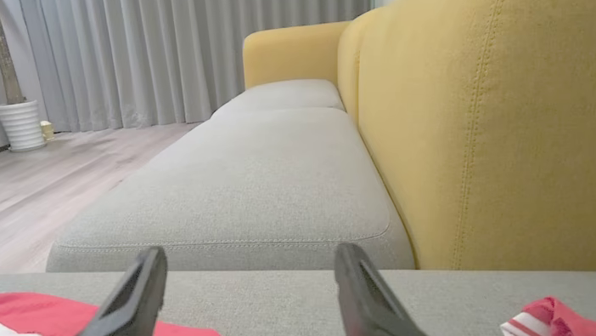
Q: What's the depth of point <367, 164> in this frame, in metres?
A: Roughly 0.887 metres.
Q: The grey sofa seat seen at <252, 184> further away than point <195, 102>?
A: no
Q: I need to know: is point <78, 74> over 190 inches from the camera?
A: no
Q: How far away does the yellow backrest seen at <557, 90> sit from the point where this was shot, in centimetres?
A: About 44.8 centimetres from the camera.
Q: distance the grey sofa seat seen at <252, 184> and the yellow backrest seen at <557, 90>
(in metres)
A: approx 0.428 metres
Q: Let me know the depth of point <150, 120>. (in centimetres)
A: I'd estimate 385.0 centimetres.
